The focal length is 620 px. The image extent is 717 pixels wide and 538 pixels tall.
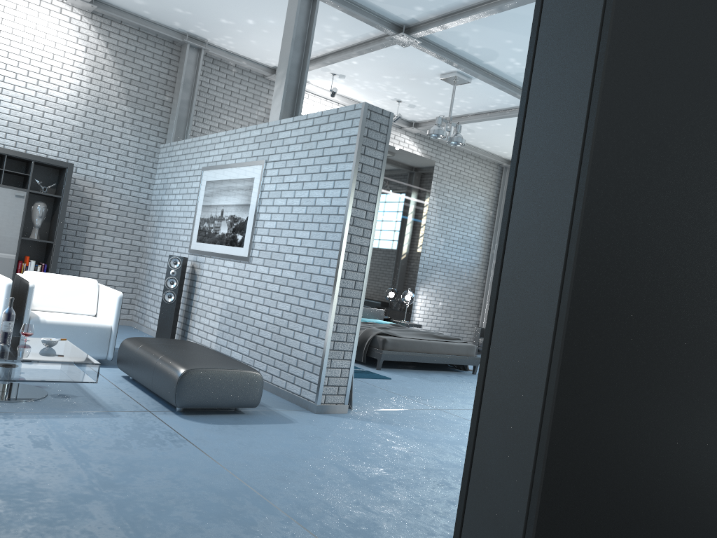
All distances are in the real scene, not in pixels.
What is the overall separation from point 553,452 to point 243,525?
2.43m

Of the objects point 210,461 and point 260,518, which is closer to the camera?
point 260,518

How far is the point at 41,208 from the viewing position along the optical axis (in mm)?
7190

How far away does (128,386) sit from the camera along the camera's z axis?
15.8ft

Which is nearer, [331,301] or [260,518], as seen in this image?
[260,518]

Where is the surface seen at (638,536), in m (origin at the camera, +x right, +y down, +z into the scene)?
(0.24, 0.23, 0.54)

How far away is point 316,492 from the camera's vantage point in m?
3.13

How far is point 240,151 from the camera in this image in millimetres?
6558

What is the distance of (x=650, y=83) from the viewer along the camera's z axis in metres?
0.49

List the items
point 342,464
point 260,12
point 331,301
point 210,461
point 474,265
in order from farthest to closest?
point 474,265 > point 260,12 > point 331,301 > point 342,464 > point 210,461

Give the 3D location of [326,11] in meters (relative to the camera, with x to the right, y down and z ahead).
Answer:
(-0.36, -2.87, 6.94)

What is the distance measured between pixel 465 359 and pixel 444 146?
15.3 feet

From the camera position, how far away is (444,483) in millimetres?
3625

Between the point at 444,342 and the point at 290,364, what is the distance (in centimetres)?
391

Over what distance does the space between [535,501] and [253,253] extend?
571 centimetres

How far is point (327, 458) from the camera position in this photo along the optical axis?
3741 mm

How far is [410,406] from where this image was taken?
5.82 m

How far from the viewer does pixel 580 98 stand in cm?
46

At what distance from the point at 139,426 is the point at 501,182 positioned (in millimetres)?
10314

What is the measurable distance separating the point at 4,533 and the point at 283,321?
3.33 meters

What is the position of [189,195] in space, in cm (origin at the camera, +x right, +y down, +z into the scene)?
(-203, -88, 747)

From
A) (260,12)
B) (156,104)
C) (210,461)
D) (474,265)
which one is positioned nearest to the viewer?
(210,461)
